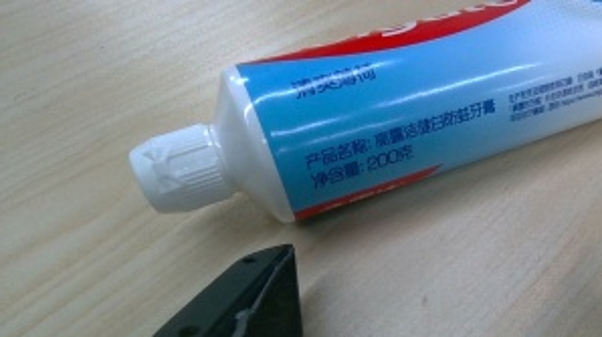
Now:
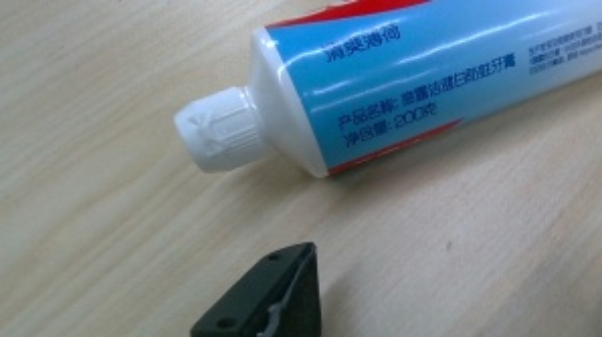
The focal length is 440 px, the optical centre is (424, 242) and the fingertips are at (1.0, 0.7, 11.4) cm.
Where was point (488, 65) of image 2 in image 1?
[466, 109]
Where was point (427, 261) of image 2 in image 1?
[401, 314]
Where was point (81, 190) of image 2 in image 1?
[22, 231]
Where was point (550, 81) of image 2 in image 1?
[532, 131]
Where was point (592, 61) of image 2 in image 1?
[575, 113]
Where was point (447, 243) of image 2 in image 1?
[422, 298]
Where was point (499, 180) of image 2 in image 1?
[480, 232]
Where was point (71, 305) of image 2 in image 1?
out of view
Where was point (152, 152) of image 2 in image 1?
[110, 194]
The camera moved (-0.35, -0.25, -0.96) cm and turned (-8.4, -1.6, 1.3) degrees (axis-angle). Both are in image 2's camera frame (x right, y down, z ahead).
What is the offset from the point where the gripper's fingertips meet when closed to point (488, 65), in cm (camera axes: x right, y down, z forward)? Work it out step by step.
Match in image 1: (466, 109)
Lens distortion: small
Corrected for the turn = (466, 109) rotated by (8.4, 1.6, -1.3) degrees = (477, 33)
Disparity in y = 33 - 65 = -32 px
Pixels from centre = 33 - 242 = -209 px
Depth = (focal length × move down - pixels from centre × move ahead) / disparity = (440 × (-0.25) - (-209) × (-0.96)) / (-32) = (-110 - 200.64) / (-32) = -310.64 / (-32) = 9.7 cm
Right of the camera = (x - centre x) × depth / focal length = (488 - 424) × 9.7 / 440 = 1.4 cm
Down from the camera = (y - centre y) × depth / focal length = (65 - 242) × 9.7 / 440 = -3.9 cm
Offset = (right, down, depth) - fingertips = (1.4, -3.9, 9.7) - (1.0, 0.7, 11.4) = (0.4, -4.6, -1.7) cm
Between the fingers? no
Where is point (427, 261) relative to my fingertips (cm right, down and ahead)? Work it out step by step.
Match in image 1: (401, 314)
Lens distortion: small
Corrected for the turn = (401, 314) rotated by (8.4, 1.6, -1.3) degrees = (414, 249)
Disparity in x = 414 - 427 = -13 px
Pixels from centre = 414 - 424 = -10 px
Depth = (focal length × move right - pixels from centre × move ahead) / disparity = (440 × (-0.35) - (-10) × (-0.96)) / (-13) = (-154 - 9.6) / (-13) = -163.6 / (-13) = 12.6 cm
Right of the camera = (x - centre x) × depth / focal length = (427 - 424) × 12.6 / 440 = 0.1 cm
Down from the camera = (y - centre y) × depth / focal length = (261 - 242) × 12.6 / 440 = 0.5 cm
Offset = (right, down, depth) - fingertips = (0.1, 0.5, 12.6) - (1.0, 0.7, 11.4) = (-0.9, -0.2, 1.2) cm
Between the fingers? maybe
